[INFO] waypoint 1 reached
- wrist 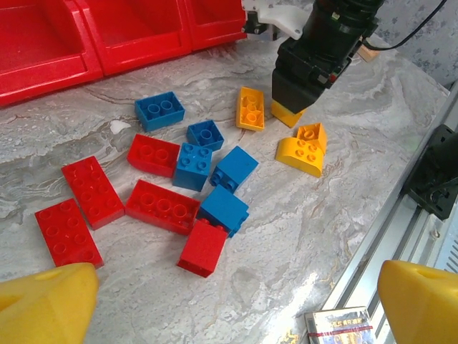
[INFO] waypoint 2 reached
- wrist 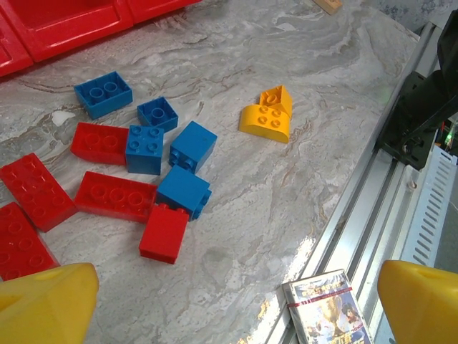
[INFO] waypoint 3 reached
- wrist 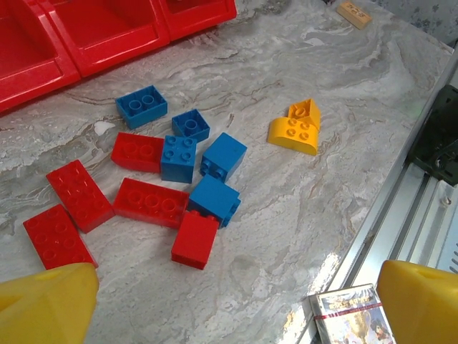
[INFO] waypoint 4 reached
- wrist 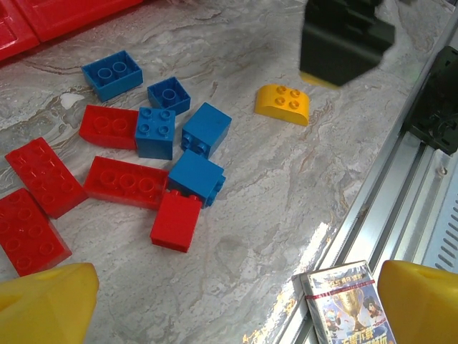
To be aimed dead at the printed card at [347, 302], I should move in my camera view down.
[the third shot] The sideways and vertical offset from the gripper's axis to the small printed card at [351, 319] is 10.1 cm right and 14.9 cm down.
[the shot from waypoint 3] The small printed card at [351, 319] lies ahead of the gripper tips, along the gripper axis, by 9.7 cm.
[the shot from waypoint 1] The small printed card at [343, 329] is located 22.4 cm from the end effector's fingertips.
